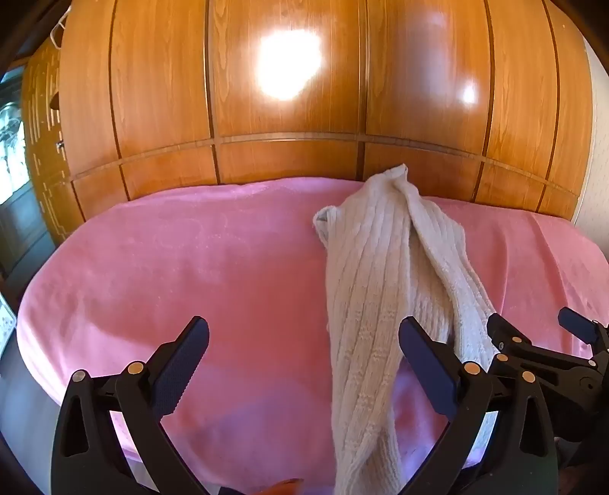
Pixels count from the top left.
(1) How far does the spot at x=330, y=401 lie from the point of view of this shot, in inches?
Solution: Roughly 7.9 in
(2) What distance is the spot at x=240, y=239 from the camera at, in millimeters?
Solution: Roughly 390 mm
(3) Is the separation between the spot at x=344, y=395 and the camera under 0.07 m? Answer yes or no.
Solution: No
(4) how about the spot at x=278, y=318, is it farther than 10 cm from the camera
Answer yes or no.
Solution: Yes
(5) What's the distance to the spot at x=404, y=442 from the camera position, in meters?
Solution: Roughly 0.148 m
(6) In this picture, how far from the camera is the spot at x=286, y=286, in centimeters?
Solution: Roughly 32.3 cm
